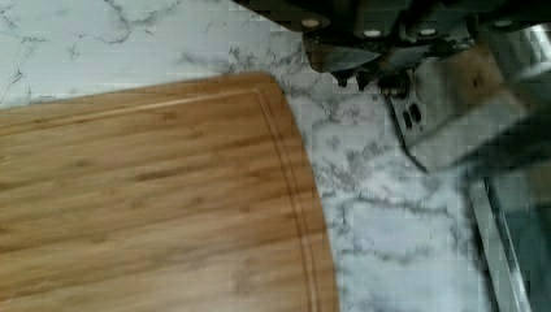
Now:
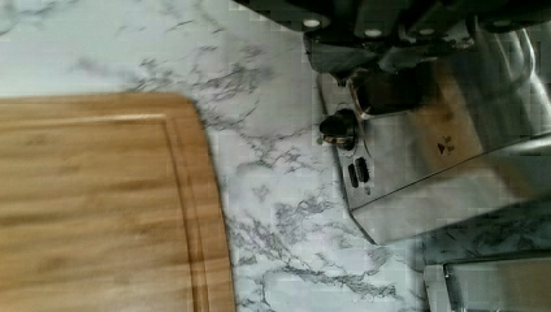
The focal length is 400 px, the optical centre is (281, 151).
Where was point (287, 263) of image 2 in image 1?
[360, 194]
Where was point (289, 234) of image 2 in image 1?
[358, 172]
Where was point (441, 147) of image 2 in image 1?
[475, 82]
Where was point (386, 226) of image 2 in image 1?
[437, 154]
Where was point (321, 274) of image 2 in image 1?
[387, 202]
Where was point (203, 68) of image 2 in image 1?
[275, 50]
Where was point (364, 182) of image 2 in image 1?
[417, 122]
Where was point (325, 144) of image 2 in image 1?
[380, 100]
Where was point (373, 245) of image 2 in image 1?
[426, 175]
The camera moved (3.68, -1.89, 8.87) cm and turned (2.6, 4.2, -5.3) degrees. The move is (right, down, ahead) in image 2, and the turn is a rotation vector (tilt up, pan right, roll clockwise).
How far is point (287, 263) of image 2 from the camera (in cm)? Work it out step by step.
Same point in image 1: (360, 194)
Lens distortion: small
Without the rotation = (360, 194) rotated by (-2.6, -4.2, 5.3) degrees = (325, 218)
Shift in y = 218 - 263 = -45 px
Pixels from centre = 218 - 151 = 67 px
Depth = (focal length * move down - pixels from centre * move ahead) / shift = (400 * (-1.89) - 67 * 8.87) / (-45) = (-756 - 594.29) / (-45) = -1350.29 / (-45) = 30.0 cm
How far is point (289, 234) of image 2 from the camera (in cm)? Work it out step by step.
Same point in image 1: (358, 172)
Lens distortion: small
Without the rotation = (358, 172) rotated by (-2.6, -4.2, 5.3) degrees = (325, 196)
Shift in y = 196 - 234 = -38 px
Pixels from centre = 196 - 151 = 45 px
Depth = (focal length * move down - pixels from centre * move ahead) / shift = (400 * (-1.89) - 45 * 8.87) / (-38) = (-756 - 399.15) / (-38) = -1155.15 / (-38) = 30.4 cm
